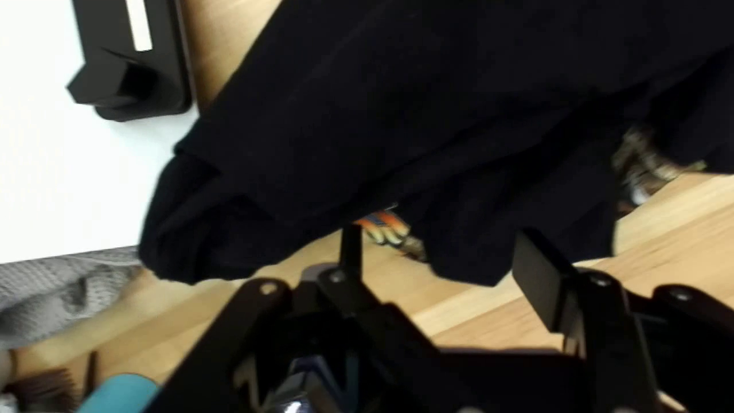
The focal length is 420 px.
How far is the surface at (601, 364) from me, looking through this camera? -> ~8 cm
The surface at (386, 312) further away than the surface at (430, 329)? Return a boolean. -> false
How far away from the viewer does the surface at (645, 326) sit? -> ~11 cm
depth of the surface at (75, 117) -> ~29 cm
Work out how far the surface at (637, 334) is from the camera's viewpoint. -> ~9 cm
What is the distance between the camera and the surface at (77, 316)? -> ~35 cm
